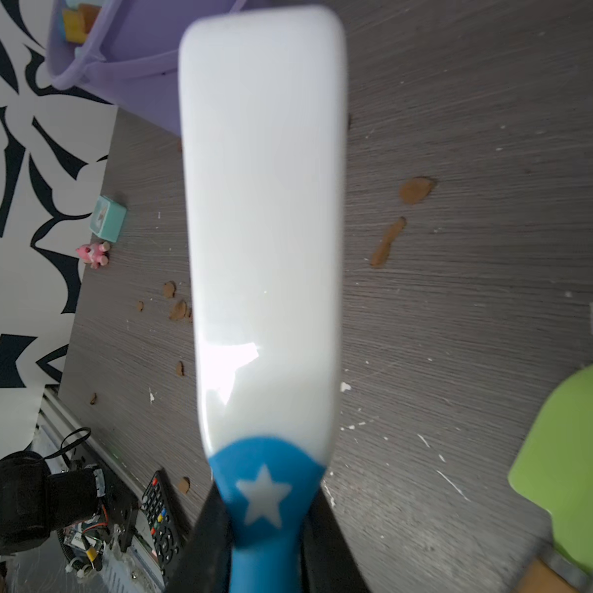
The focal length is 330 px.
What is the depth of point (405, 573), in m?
0.216
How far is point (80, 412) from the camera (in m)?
0.573
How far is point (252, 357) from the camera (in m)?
0.070
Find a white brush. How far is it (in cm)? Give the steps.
Location: (265, 205)
Edge pixels: (192, 299), (341, 299)
Apparent size = 341 - 192 = 149 px
Physical size ~ 3.1 cm
Depth = focal length * physical size / apparent size = 330 * 3.1 / 149 = 6.9 cm
